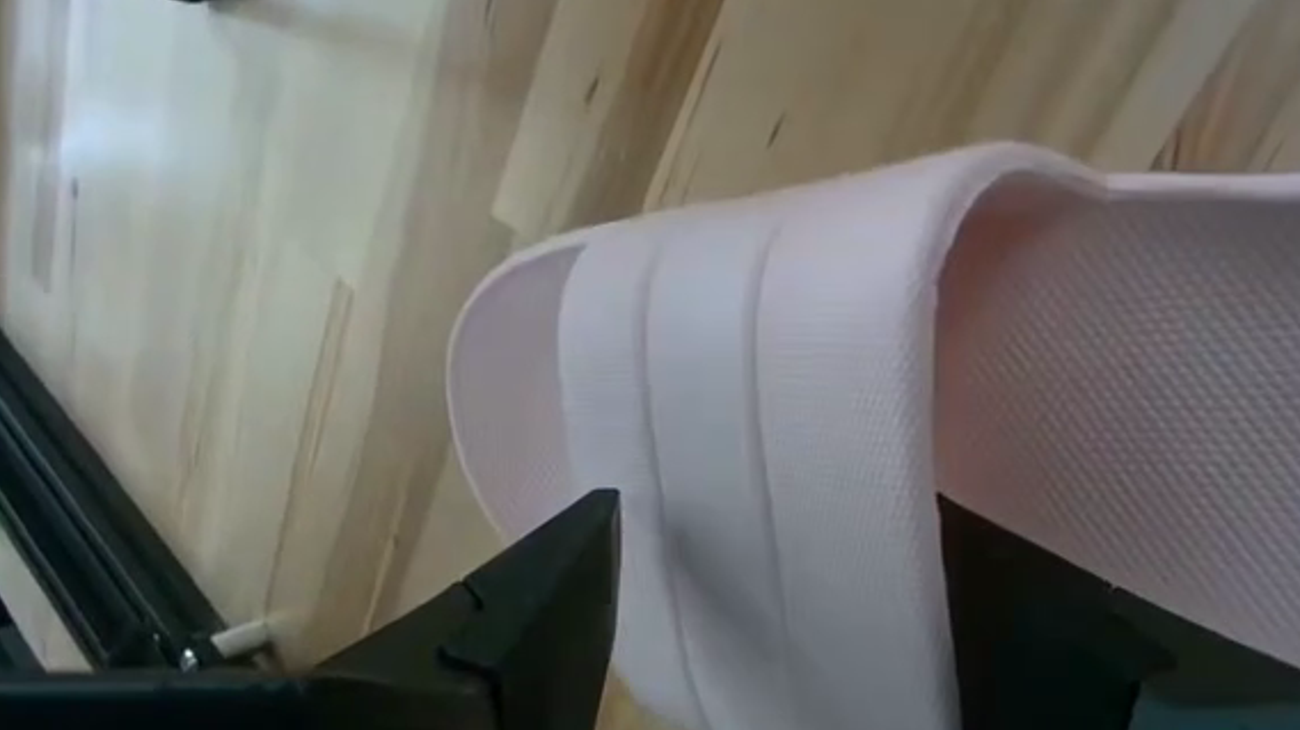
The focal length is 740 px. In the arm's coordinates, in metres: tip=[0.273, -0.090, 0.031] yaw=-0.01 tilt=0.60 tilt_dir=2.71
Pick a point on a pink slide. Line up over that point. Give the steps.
Pink slide: at (1118, 355)
Spot straight below the gripper: (776, 529)
Offset right in the picture ≈ 0.041 m
Offset up in the picture ≈ 0.025 m
Picture right, in the arm's axes = (cos(yaw), sin(yaw)) = (cos(-0.01), sin(-0.01)) = (1.000, -0.010)
Picture up, in the arm's axes = (-sin(yaw), cos(yaw)) = (0.010, 1.000)
Move = offset right × picture right + offset up × picture up = 0.041 × (1.000, -0.010) + 0.025 × (0.010, 1.000) = (0.041, 0.025) m
Goal = tip + move = (0.273, -0.090) + (0.041, 0.025) = (0.314, -0.065) m
Distance to move = √(0.041² + 0.025²) = 0.048 m
Lined up to begin with (within 0.02 m)? 0.048 ≥ 0.02, so no
